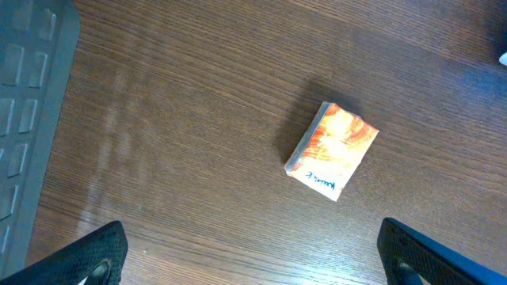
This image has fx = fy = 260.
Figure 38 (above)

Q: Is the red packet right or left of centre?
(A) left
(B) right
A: B
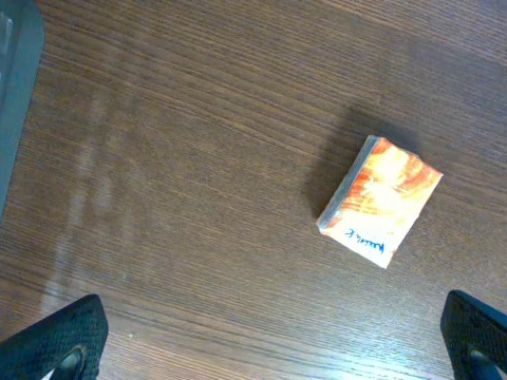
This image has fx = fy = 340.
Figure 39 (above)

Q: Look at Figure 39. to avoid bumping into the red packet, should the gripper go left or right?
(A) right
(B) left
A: B
